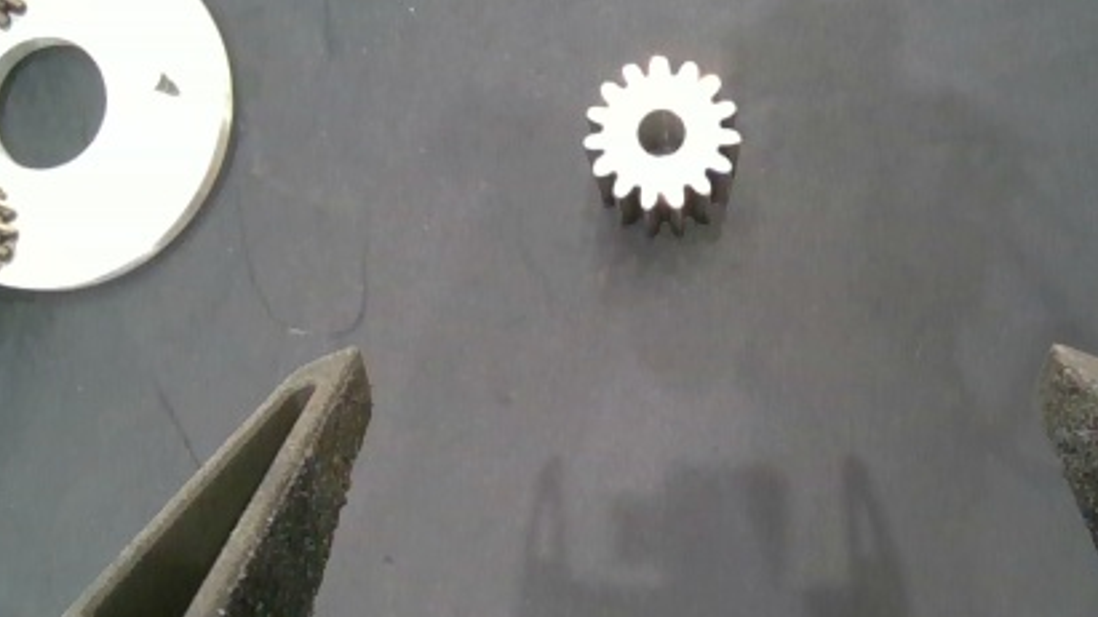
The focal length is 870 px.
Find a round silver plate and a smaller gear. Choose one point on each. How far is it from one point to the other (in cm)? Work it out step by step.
Round silver plate: pixel (105, 209), depth: about 31.8 cm
Smaller gear: pixel (661, 145), depth: about 29.7 cm
Offset across the image: about 20.5 cm
Depth offset = 31.8 - 29.7 = 2.1 cm
Distance = sqrt(offset across the image^2 + depth offset^2) = sqrt(20.5^2 + 2.1^2) = 20.6 cm
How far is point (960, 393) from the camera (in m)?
0.30
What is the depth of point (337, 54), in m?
0.32
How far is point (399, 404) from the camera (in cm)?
31.3
